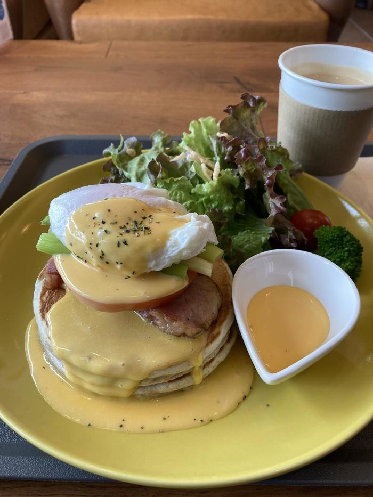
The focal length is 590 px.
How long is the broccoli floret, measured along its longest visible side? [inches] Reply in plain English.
About 1.5 inches.
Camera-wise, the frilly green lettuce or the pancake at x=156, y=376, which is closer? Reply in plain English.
It looks like the pancake is nearer.
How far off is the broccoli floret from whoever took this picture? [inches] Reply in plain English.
The camera is 14.3 inches from the broccoli floret.
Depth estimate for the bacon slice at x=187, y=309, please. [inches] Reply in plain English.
Looks like 12.6 inches.
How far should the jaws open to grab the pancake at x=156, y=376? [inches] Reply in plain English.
Probably around 4.1 inches.
